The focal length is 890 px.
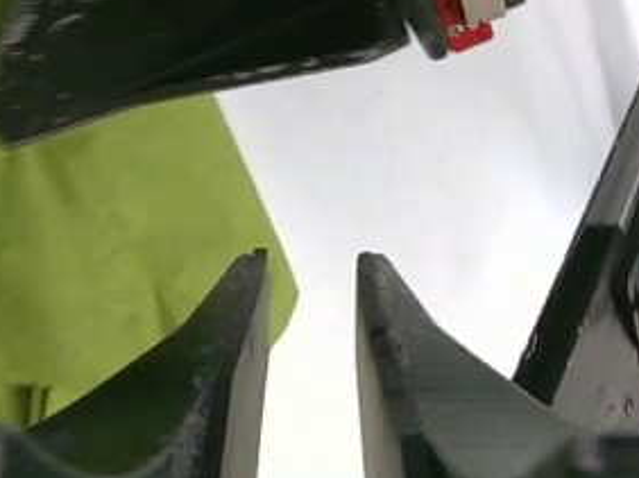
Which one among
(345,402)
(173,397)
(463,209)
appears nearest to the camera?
(173,397)

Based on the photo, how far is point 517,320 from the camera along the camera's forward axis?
1.306 feet

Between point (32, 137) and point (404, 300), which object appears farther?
point (32, 137)

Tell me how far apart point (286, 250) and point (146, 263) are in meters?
0.062

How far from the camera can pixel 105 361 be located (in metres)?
0.191

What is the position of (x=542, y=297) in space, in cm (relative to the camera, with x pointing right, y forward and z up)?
(10.5, 42.3, -2.7)

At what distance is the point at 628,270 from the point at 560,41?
144mm

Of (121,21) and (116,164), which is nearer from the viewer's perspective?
(121,21)

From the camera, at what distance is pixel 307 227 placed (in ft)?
0.864

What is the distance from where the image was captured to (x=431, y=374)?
0.094 metres

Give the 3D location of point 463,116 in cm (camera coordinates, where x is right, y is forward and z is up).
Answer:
(5.6, 34.5, 4.9)

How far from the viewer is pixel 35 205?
176 millimetres

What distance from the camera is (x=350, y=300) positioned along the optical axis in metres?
0.285

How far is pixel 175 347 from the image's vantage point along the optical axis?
4.03 inches

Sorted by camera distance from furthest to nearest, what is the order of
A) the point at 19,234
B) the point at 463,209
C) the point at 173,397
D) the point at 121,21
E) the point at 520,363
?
the point at 520,363 > the point at 463,209 > the point at 19,234 > the point at 121,21 > the point at 173,397

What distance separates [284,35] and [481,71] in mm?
214

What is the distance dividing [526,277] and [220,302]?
0.306 meters

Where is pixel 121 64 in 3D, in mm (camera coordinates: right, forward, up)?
(-36, 157, 32)

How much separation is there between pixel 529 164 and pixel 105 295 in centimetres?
25.7

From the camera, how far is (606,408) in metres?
0.489

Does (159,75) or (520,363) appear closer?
(159,75)

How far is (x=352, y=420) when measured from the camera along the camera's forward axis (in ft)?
0.953
